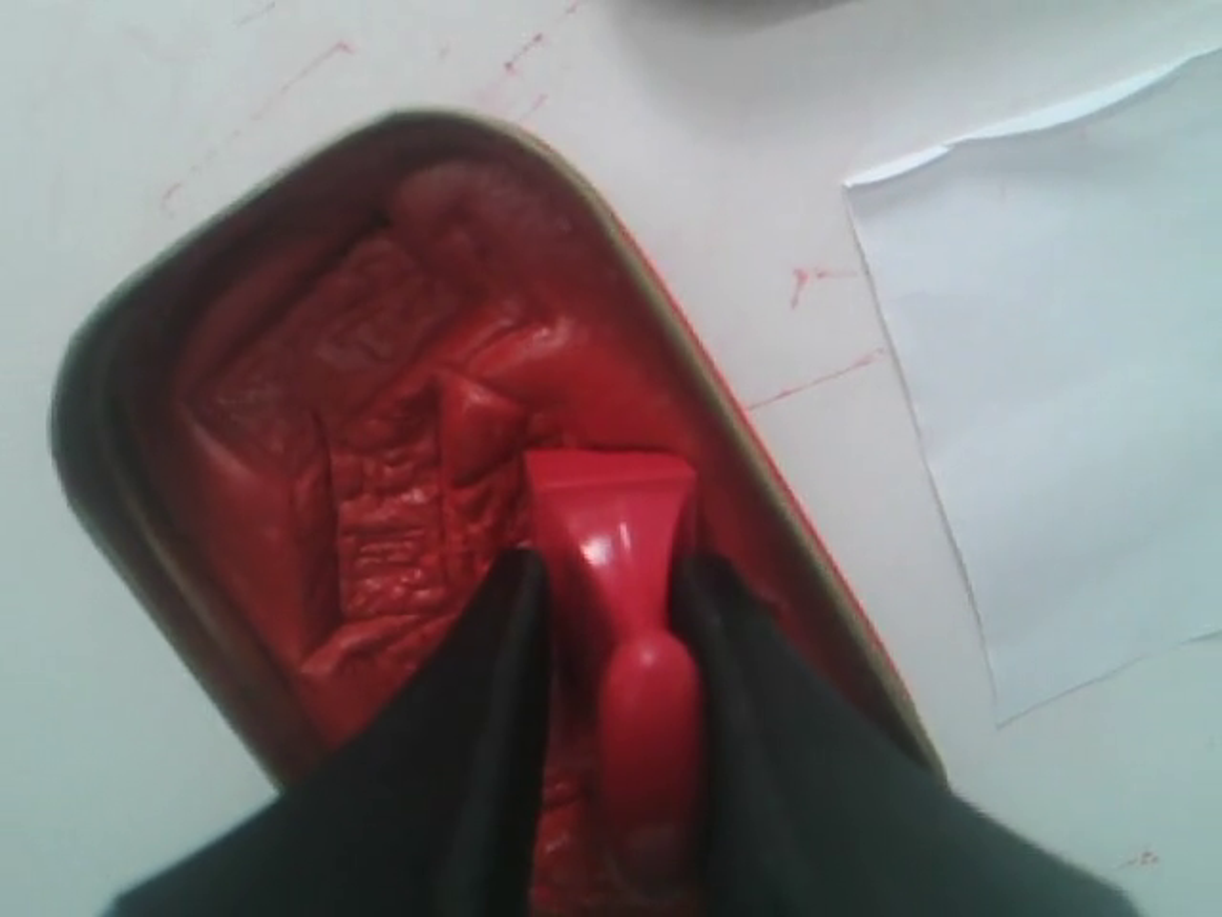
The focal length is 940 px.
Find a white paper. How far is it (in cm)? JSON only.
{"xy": [1072, 362], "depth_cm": 18.9}
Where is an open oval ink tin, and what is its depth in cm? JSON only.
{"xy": [134, 480], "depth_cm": 15.7}
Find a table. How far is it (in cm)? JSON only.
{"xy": [820, 381], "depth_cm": 18.3}
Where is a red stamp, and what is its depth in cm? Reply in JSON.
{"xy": [613, 511], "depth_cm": 11.3}
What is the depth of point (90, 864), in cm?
17.6
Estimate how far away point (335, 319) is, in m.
0.150
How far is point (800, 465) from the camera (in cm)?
18.5
